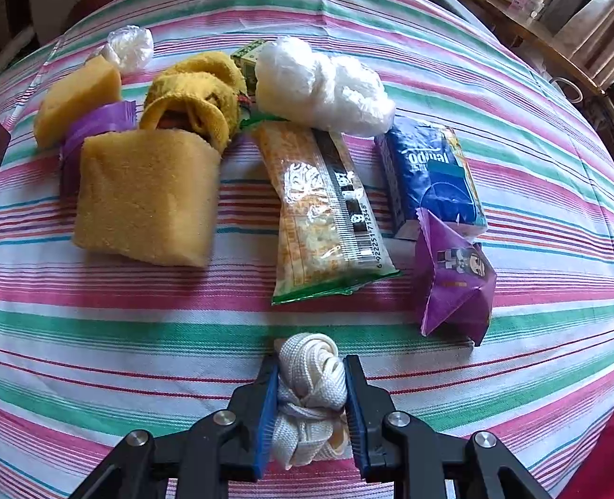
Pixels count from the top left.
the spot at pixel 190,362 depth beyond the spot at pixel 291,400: 22 millimeters
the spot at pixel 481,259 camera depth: 119 millimeters
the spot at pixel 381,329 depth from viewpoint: 133 millimeters
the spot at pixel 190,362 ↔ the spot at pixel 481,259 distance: 143 millimeters
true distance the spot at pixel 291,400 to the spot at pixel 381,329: 59 millimeters
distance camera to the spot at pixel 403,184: 138 millimeters
